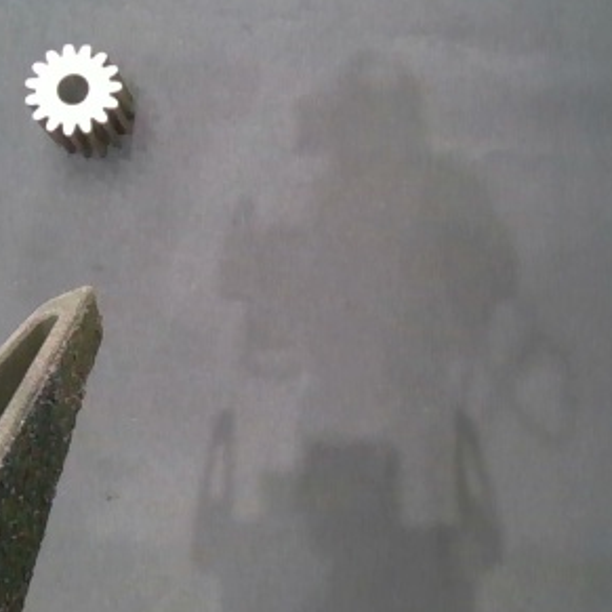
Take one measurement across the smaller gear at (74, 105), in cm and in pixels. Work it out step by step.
Real size ≈ 4.2 cm
Edge pixels: (48, 132), (115, 65)
Apparent size = √((115 - 48)² + (132 - 65)²) = 95 px
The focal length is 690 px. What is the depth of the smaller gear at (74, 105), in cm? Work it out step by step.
Distance = focal length × real size / apparent size = 690 × 4.2 / 95 = 30.5 cm
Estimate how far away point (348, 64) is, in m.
0.326
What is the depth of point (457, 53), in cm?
32.5
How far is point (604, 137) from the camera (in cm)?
31.9
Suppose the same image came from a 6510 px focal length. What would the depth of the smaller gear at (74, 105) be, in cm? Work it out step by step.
Distance = focal length × real size / apparent size = 6510 × 4.2 / 95 = 287.8 cm
